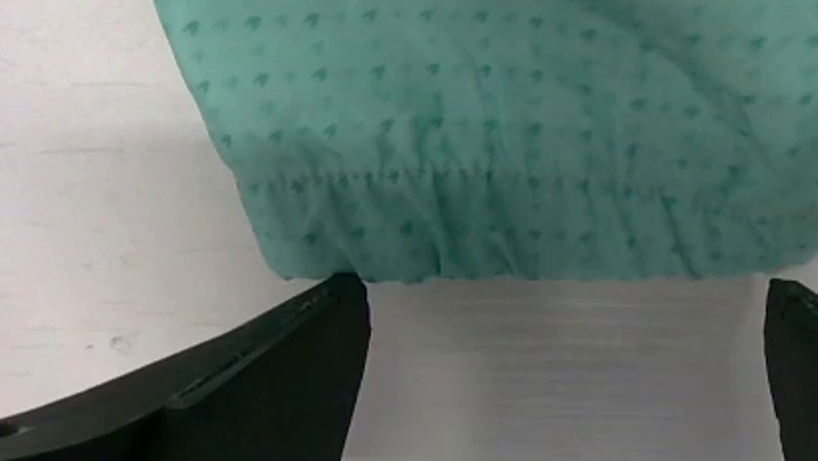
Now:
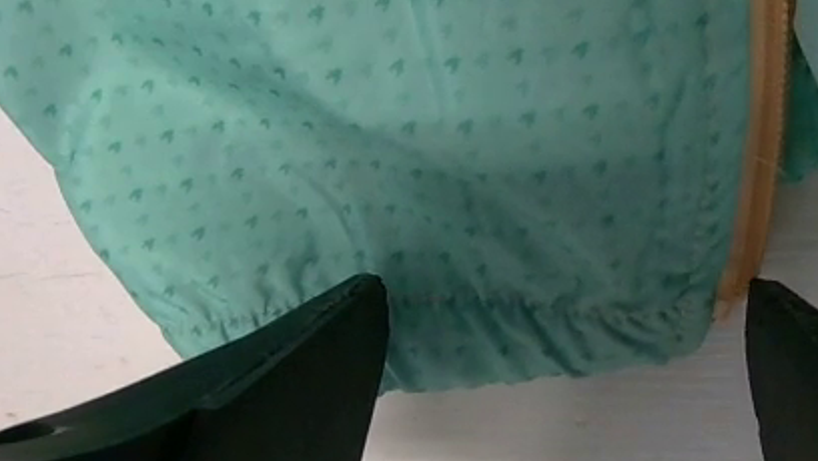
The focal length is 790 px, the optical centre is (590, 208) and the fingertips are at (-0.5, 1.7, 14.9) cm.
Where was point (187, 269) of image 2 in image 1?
[301, 113]
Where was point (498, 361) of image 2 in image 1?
[620, 253]
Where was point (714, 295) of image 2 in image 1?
out of view
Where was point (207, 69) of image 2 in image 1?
out of view
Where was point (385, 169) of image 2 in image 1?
[548, 27]
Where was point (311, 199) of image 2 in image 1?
[447, 55]
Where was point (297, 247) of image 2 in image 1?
[425, 106]
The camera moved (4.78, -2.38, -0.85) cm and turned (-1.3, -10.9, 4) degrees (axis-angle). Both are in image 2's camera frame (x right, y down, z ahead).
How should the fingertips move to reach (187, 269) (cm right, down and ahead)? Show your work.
In image 1: (301, 113)
Lens distortion: small
Corrected for the turn = (301, 113) rotated by (1.3, 10.9, -4) degrees = (455, 114)
Parallax in x = 455 - 187 = 268 px
Pixels from centre = 455 - 590 = -135 px
Depth = (focal length * move right - pixels from centre * move ahead) / parallax = (790 * 4.78 - (-135) * (-0.85)) / 268 = (3776.2 - 114.75) / 268 = 3661.45 / 268 = 13.7 cm
Right of the camera = (x - centre x) * depth / focal length = (187 - 590) * 13.7 / 790 = -7.0 cm
Down from the camera = (y - centre y) * depth / focal length = (269 - 208) * 13.7 / 790 = 1.1 cm
From the fingertips = (right, down, depth) - fingertips = (-7.0, 1.1, 13.7) - (-0.5, 1.7, 14.9) = (-6.5, -0.6, -1.2) cm
Between the fingers? no
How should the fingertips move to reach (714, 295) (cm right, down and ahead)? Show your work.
In image 1: out of view, so can't triangulate
Depth by eye ≈ 14.7 cm
Right of the camera = (x - centre x) * depth / focal length = (714 - 590) * 14.7 / 790 = 2.3 cm
Down from the camera = (y - centre y) * depth / focal length = (295 - 208) * 14.7 / 790 = 1.6 cm
From the fingertips = (right, down, depth) - fingertips = (2.3, 1.6, 14.7) - (-0.5, 1.7, 14.9) = (2.8, -0.1, -0.2) cm
Between the fingers? maybe
